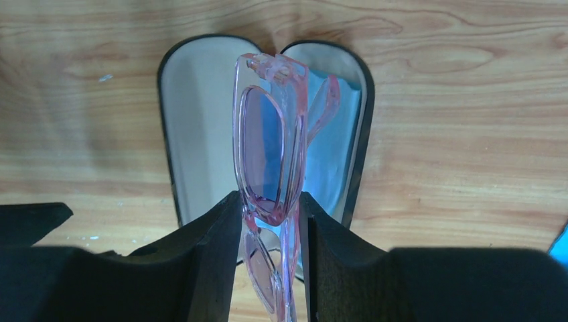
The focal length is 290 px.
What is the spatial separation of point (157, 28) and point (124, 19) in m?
0.02

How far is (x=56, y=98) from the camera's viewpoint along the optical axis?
0.636 ft

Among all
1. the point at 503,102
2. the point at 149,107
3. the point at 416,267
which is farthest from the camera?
the point at 149,107

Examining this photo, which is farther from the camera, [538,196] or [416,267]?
[538,196]

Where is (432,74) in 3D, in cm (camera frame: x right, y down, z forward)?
(8.5, -4.8, 16.2)

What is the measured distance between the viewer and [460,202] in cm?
19.9

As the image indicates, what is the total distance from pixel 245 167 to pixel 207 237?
0.05 metres

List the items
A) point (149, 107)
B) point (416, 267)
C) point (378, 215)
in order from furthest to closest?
1. point (378, 215)
2. point (149, 107)
3. point (416, 267)

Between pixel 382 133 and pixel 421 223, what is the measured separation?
8.0 cm

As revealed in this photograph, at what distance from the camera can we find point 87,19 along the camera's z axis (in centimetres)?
16.7

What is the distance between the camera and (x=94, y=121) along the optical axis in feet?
0.65

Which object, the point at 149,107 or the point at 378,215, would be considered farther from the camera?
the point at 378,215

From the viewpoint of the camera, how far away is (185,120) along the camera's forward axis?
0.19 meters

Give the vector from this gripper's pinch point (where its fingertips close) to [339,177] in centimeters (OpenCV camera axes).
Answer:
(4.4, -0.8, 4.2)

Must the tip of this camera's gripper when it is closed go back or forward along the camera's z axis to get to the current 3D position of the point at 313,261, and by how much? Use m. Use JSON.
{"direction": "back", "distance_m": 0.065}

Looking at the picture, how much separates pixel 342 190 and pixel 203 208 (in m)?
0.10

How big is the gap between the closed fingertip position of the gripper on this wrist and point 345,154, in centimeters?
6.3

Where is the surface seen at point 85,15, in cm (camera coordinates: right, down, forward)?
(-11.5, -8.4, 16.6)

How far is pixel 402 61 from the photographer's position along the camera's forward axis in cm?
16.0

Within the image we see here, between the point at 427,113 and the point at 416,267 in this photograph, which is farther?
the point at 427,113

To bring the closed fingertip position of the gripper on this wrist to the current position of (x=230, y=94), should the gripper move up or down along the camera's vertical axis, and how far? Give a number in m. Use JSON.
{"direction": "up", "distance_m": 0.059}

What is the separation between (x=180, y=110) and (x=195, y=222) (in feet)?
0.35

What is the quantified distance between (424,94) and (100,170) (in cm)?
23.3

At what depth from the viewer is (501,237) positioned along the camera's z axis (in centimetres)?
20.8

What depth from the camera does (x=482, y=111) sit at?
6.62 inches

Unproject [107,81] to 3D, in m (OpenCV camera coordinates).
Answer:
(-0.112, -0.050, 0.184)

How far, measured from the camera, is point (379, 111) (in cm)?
17.5
